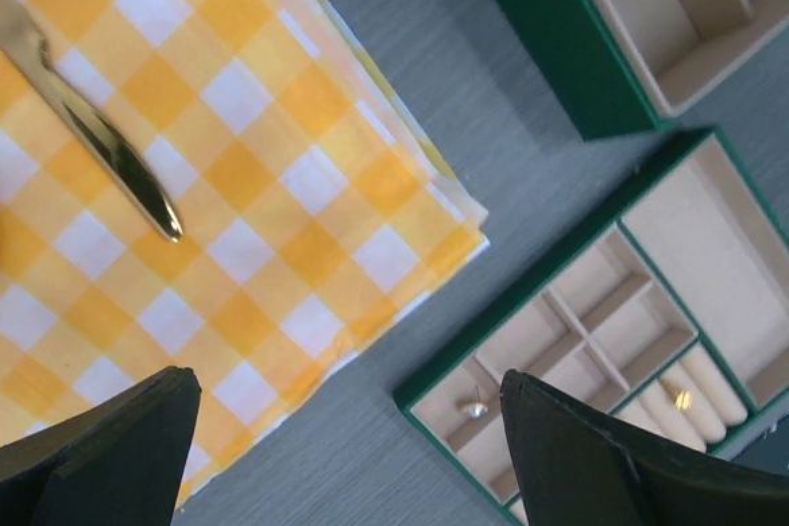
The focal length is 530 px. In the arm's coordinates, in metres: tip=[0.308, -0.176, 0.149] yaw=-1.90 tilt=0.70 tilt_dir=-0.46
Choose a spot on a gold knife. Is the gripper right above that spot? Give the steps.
Gold knife: at (3, 19)
Going straight down, the gripper lands at: (326, 305)
Gap right in the picture ≈ -0.139 m
Gap up in the picture ≈ 0.130 m
Picture right, in the arm's axes = (cos(yaw), sin(yaw)) = (cos(-1.90), sin(-1.90)) = (-0.323, -0.946)
Picture up, in the arm's axes = (-sin(yaw), cos(yaw)) = (0.946, -0.323)
Move = gap right × picture right + gap up × picture up = -0.139 × (-0.323, -0.946) + 0.130 × (0.946, -0.323) = (0.168, 0.090) m
New position = tip + move = (0.308, -0.176) + (0.168, 0.090) = (0.476, -0.086) m
Length of the move = √(0.168² + 0.090²) = 0.191 m
Lined up (within 0.02 m)? 0.191 ≥ 0.02, so no
